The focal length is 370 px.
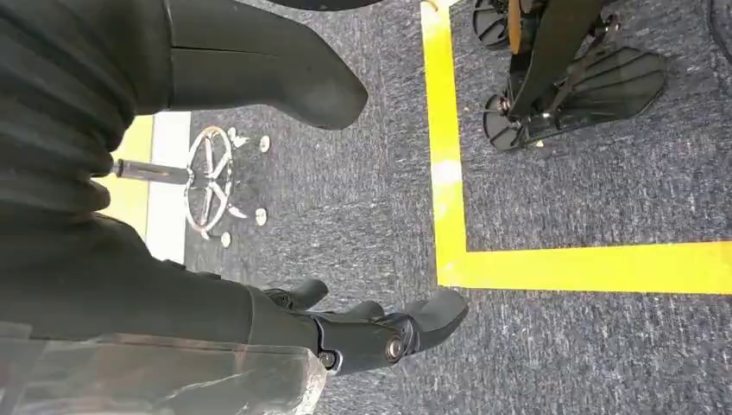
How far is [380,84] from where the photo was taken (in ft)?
2.685

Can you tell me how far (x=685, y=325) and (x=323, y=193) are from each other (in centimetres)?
69.9

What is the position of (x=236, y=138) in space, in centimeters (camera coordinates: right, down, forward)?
(-42.0, -23.0, 120.1)

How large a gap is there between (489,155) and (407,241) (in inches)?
8.93

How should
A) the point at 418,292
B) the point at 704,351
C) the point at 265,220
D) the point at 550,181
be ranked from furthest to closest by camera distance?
the point at 265,220
the point at 418,292
the point at 550,181
the point at 704,351

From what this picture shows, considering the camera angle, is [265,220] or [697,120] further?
[265,220]

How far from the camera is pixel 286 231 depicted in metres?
0.993

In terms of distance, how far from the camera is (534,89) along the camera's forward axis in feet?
1.446

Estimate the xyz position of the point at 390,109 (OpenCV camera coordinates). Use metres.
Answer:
(0.051, -0.214, 0.793)

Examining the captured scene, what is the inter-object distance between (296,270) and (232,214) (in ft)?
1.157

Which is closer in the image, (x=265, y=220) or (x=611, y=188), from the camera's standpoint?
(x=611, y=188)

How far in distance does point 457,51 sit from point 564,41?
388mm

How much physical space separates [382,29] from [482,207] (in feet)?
1.535

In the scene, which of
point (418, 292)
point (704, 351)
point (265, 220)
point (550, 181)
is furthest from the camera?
point (265, 220)

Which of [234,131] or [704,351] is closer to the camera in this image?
[704,351]

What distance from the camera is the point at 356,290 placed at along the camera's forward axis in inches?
32.06

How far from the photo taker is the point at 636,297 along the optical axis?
1.594ft

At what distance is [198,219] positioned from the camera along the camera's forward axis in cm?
127.1

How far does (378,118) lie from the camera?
813 mm

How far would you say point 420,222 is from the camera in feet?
2.358

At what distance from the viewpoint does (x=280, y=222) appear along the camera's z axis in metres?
1.011

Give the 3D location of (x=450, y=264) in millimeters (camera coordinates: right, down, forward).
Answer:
(150, 97, 670)

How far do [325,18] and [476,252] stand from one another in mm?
713
